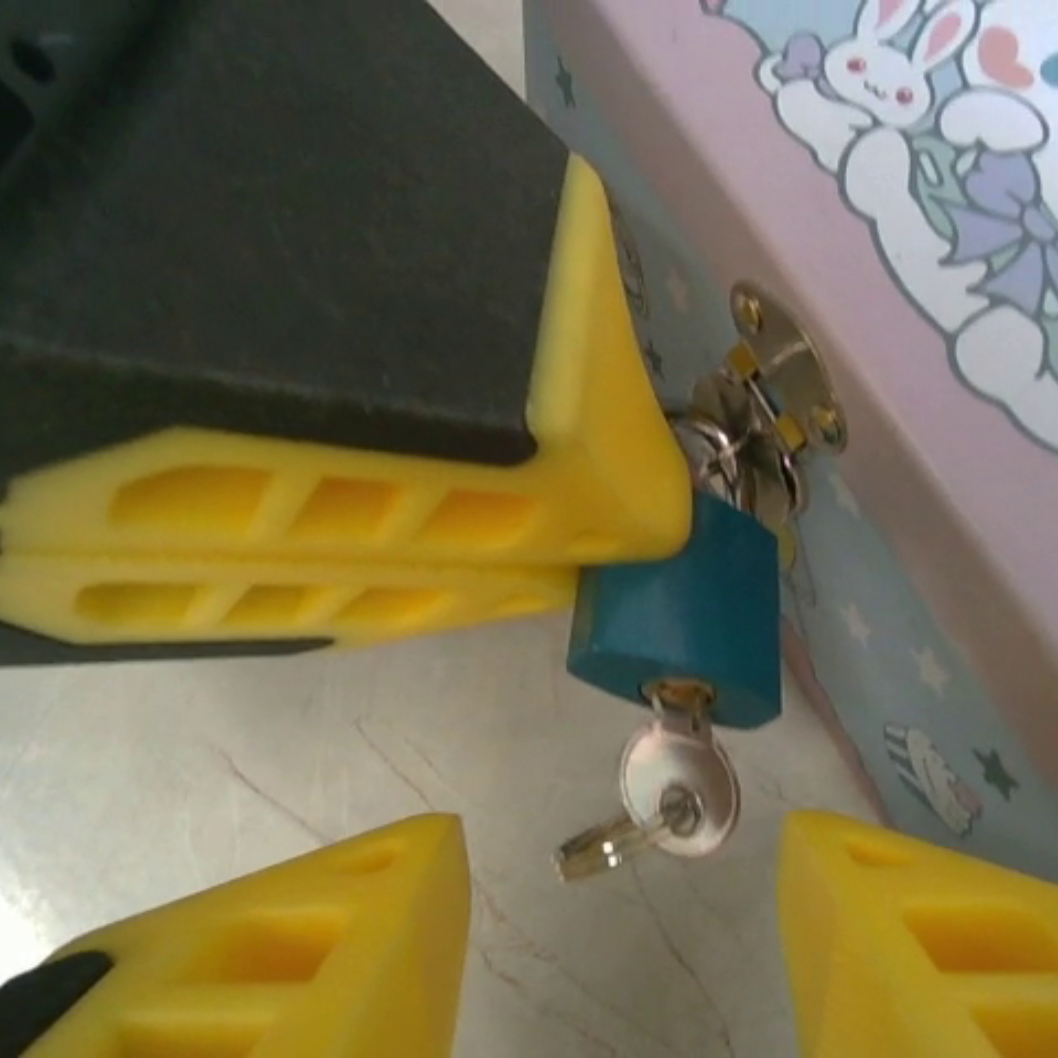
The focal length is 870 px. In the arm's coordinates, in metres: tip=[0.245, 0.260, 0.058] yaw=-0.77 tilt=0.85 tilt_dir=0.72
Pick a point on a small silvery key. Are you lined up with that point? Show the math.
Small silvery key: at (677, 790)
Going straight down, the gripper lands at: (593, 868)
Offset right in the image: about 0.006 m
Offset up in the image: about 0.008 m
Image right, in the arm's axes = (cos(yaw), sin(yaw)) = (cos(-0.77), sin(-0.77)) = (0.718, -0.696)
Image up, in the arm's axes = (-sin(yaw), cos(yaw)) = (0.696, 0.718)
Move = offset right * image right + offset up * image up = 0.006 * (0.718, -0.696) + 0.008 * (0.696, 0.718) = (0.010, 0.002) m
New position = tip + move = (0.245, 0.260) + (0.010, 0.002) = (0.255, 0.262) m
Distance to move = sqrt(0.010^2 + 0.002^2) = 0.010 m
Lined up (within 0.02 m)? 0.010 < 0.02, so yes
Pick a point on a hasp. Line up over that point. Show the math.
Hasp: at (783, 364)
Going straight down, the gripper lands at: (593, 868)
Offset right in the image: about 0.018 m
Offset up in the image: about 0.053 m
Image right, in the arm's axes = (cos(yaw), sin(yaw)) = (cos(-0.77), sin(-0.77)) = (0.718, -0.696)
Image up, in the arm's axes = (-sin(yaw), cos(yaw)) = (0.696, 0.718)
Move = offset right * image right + offset up * image up = 0.018 * (0.718, -0.696) + 0.053 * (0.696, 0.718) = (0.050, 0.026) m
New position = tip + move = (0.245, 0.260) + (0.050, 0.026) = (0.295, 0.286) m
Distance to move = sqrt(0.050^2 + 0.026^2) = 0.056 m
Lined up already (within 0.02 m)? 0.056 >= 0.02, so no
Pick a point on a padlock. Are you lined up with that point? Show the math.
Padlock: at (684, 616)
Going straight down, the gripper lands at: (593, 868)
Offset right in the image: about 0.006 m
Offset up in the image: about 0.024 m
Image right, in the arm's axes = (cos(yaw), sin(yaw)) = (cos(-0.77), sin(-0.77)) = (0.718, -0.696)
Image up, in the arm's axes = (-sin(yaw), cos(yaw)) = (0.696, 0.718)
Move = offset right * image right + offset up * image up = 0.006 * (0.718, -0.696) + 0.024 * (0.696, 0.718) = (0.021, 0.013) m
New position = tip + move = (0.245, 0.260) + (0.021, 0.013) = (0.266, 0.273) m
Distance to move = sqrt(0.021^2 + 0.013^2) = 0.025 m
Lined up (within 0.02 m)? 0.025 >= 0.02, so no
